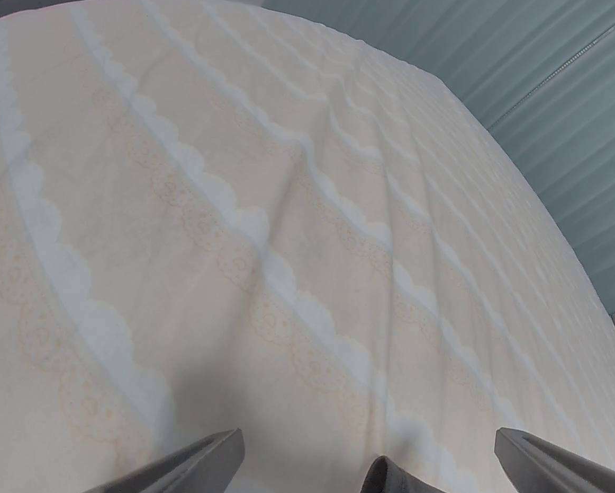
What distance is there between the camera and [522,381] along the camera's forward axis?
0.18m

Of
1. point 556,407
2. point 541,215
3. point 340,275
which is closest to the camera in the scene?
point 340,275

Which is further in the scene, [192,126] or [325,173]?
[325,173]

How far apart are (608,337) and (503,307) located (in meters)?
0.88

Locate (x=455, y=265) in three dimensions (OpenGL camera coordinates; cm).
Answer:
(12.7, -1.3, -21.6)

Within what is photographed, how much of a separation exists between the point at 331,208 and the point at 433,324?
0.333 ft

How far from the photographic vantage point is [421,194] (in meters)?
0.26

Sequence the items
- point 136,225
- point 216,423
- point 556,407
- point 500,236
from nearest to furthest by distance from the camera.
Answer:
point 216,423 → point 136,225 → point 556,407 → point 500,236

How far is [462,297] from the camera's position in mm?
197

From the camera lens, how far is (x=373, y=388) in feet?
0.39

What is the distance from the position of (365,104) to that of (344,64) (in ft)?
0.38

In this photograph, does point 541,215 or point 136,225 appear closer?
point 136,225

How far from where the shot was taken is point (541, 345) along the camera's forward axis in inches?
9.01

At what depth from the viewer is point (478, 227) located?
292 millimetres

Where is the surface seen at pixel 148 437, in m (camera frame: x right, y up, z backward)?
(-0.057, -0.059, -0.074)

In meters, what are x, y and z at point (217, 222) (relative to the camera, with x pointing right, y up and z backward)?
(-0.043, 0.012, -0.134)

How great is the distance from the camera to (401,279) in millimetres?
172

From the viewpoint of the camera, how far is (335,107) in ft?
0.90

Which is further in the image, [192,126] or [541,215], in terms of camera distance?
[541,215]

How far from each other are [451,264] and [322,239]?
0.417 feet

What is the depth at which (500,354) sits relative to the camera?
0.18 m

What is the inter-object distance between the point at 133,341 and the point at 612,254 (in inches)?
71.31

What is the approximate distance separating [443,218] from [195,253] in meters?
0.23
